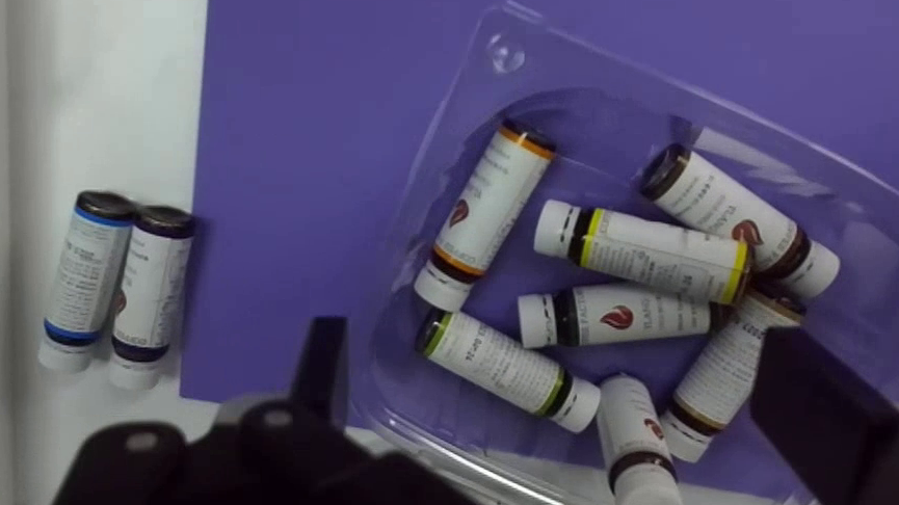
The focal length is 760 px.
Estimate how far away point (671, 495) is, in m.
0.256
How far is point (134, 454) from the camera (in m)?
0.104
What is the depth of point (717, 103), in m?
0.303
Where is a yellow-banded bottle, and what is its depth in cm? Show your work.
Position in the image: (659, 250)
Edge pixels: (536, 227), (746, 277)
Span in the image = sqrt((746 - 536)^2 + (277 - 227)^2) = 216 px
Physical span ≈ 7.8 cm
Distance = focal length * physical span / span in the image = 760 * 7.8 / 216 = 27.4 cm
